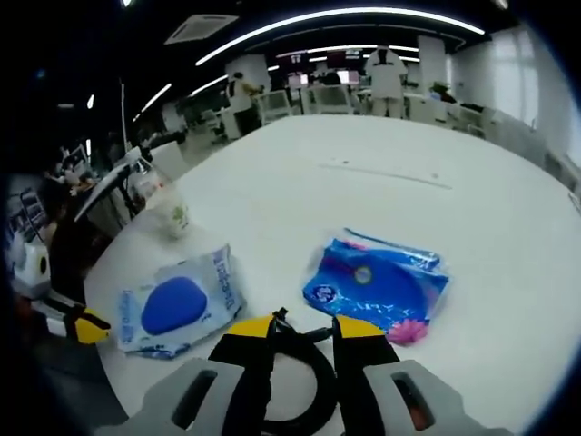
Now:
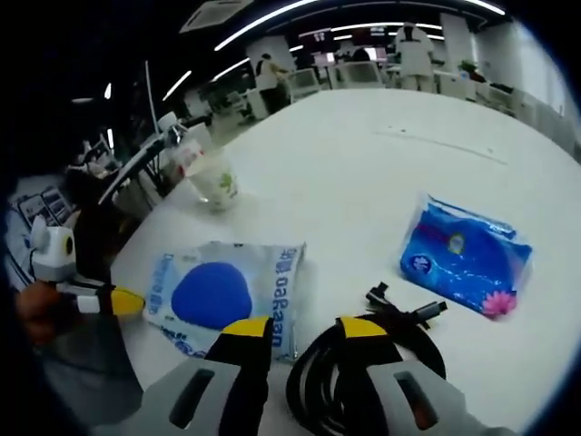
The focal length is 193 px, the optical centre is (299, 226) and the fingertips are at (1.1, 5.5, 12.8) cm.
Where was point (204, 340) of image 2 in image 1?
[175, 345]
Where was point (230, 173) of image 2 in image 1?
[181, 207]
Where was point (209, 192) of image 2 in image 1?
[164, 222]
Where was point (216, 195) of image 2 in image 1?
[170, 226]
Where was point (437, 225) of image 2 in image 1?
[342, 259]
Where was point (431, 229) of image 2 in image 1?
[337, 262]
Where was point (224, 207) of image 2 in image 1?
[178, 236]
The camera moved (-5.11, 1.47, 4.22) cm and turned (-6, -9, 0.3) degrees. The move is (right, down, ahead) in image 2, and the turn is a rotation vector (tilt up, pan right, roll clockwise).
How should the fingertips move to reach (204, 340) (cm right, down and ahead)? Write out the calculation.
In image 1: (175, 345)
Lens distortion: too large to triangulate
Estimated depth ≈ 14.4 cm
Right of the camera ≈ -9.0 cm
Down from the camera ≈ 10.8 cm
From the fingertips = (right, down, depth) - fingertips = (-9.0, 10.8, 14.4) - (1.1, 5.5, 12.8) = (-10.1, 5.3, 1.6) cm
Would closing now pinch that exact spot? no
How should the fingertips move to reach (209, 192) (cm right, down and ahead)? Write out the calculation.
In image 1: (164, 222)
Lens distortion: too large to triangulate
Estimated depth ≈ 25.3 cm
Right of the camera ≈ -12.9 cm
Down from the camera ≈ -5.0 cm
From the fingertips = (right, down, depth) - fingertips = (-12.9, -5.0, 25.3) - (1.1, 5.5, 12.8) = (-14.0, -10.5, 12.5) cm
Would closing now pinch that exact spot? no
